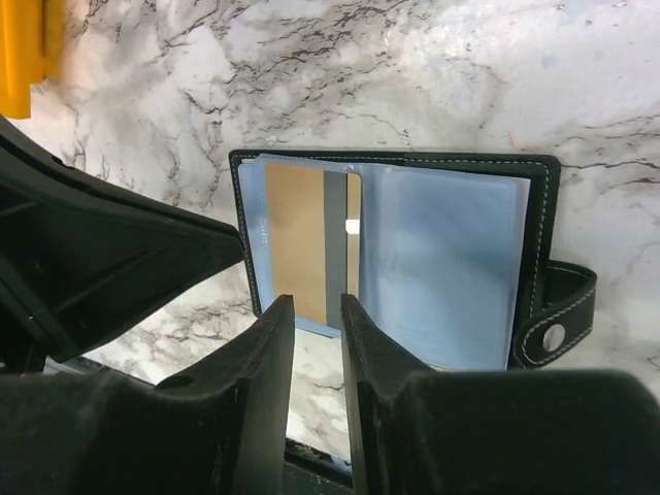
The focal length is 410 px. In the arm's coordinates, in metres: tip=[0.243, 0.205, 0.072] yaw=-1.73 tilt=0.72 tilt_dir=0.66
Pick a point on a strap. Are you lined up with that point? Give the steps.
Strap: at (555, 329)
Going straight down, the gripper lands at: (377, 255)
Error right in the image ≈ 0.078 m
Error up in the image ≈ -0.004 m
Image right, in the arm's axes = (cos(yaw), sin(yaw)) = (cos(-1.73), sin(-1.73)) = (-0.159, -0.987)
Image up, in the arm's axes = (-sin(yaw), cos(yaw)) = (0.987, -0.159)
Move = error right × image right + error up × image up = 0.078 × (-0.159, -0.987) + (-0.004) × (0.987, -0.159) = (-0.016, -0.076) m
Target = tip + move = (0.243, 0.205) + (-0.016, -0.076) = (0.227, 0.129) m
Distance to move = √((-0.016)² + (-0.076)²) = 0.078 m
Lined up (within 0.02 m)? 0.078 ≥ 0.02, so no
